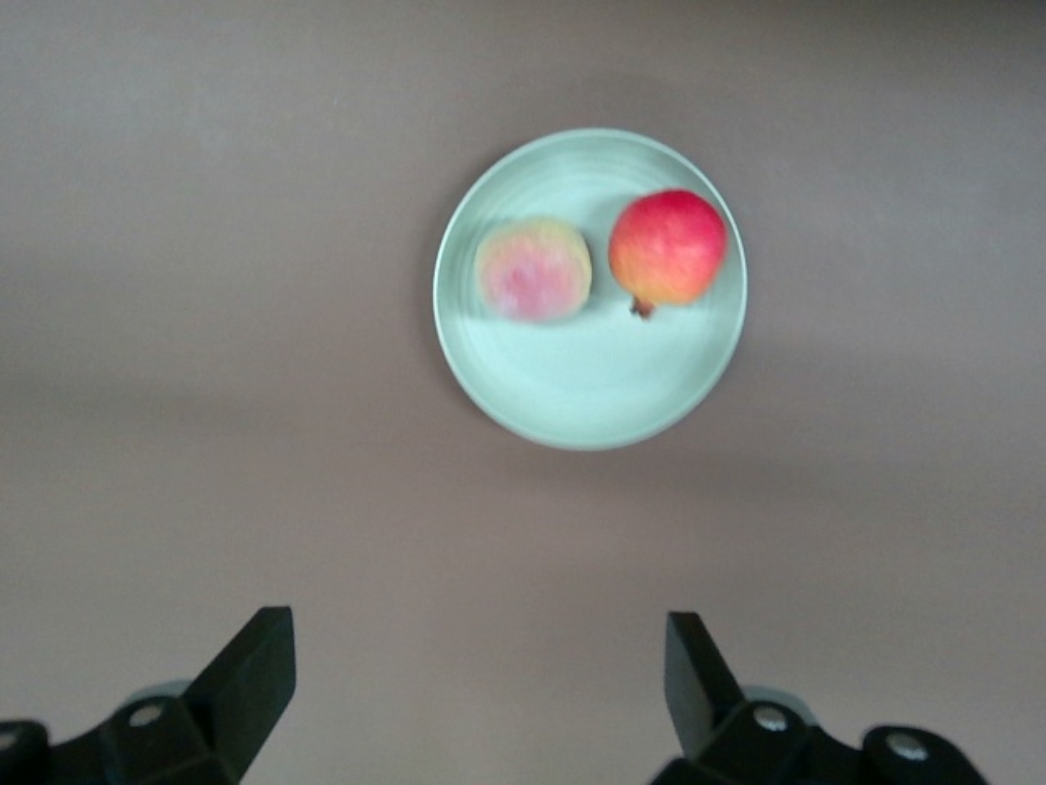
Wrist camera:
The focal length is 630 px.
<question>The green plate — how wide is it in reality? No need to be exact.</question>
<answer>23 cm.</answer>
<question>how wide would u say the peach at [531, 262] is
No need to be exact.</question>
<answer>8 cm.</answer>
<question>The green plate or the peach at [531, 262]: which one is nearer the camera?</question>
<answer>The peach.</answer>
